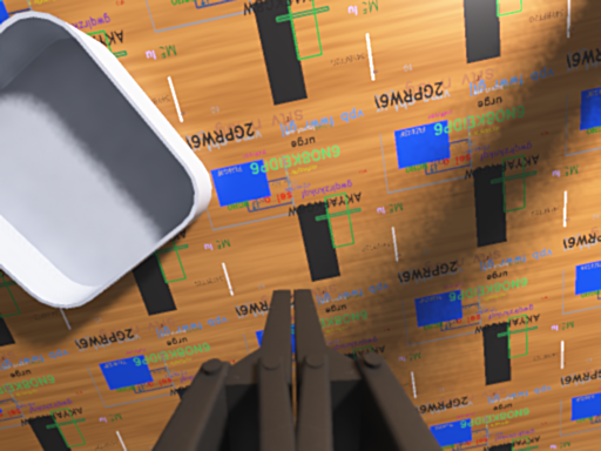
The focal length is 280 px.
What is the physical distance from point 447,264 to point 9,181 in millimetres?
374

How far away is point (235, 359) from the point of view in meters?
0.274

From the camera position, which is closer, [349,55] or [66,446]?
[349,55]

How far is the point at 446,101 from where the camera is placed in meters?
0.225

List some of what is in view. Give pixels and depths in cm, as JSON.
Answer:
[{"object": "tray", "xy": [83, 165], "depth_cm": 22.4}]

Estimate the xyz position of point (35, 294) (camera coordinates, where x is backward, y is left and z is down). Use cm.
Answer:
(-21.5, 20.2, 5.2)

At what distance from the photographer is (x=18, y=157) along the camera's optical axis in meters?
0.221

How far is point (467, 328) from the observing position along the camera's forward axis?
275 millimetres

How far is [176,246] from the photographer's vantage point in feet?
0.804

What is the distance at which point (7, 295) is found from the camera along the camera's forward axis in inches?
9.84

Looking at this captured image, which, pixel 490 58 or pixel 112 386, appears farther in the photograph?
pixel 112 386

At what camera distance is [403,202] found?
243 mm

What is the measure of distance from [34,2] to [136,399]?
1.120 feet

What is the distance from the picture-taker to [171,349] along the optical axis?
0.881 ft

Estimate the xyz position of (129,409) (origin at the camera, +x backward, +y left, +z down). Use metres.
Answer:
(-0.283, 0.171, 0.184)

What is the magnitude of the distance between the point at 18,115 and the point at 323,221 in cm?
24.9

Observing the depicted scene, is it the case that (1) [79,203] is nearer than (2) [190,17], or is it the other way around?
(2) [190,17]

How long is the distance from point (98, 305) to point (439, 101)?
34.2 cm
